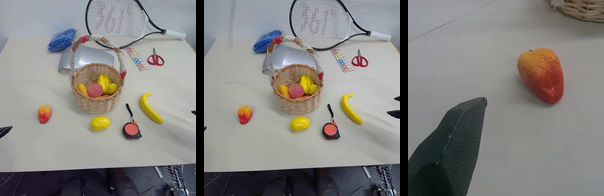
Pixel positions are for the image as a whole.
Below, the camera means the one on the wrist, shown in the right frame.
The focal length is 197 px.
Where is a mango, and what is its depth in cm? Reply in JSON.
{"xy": [542, 74], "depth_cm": 23.0}
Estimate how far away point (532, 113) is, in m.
0.237
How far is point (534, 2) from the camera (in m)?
0.372
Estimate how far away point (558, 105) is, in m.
0.242
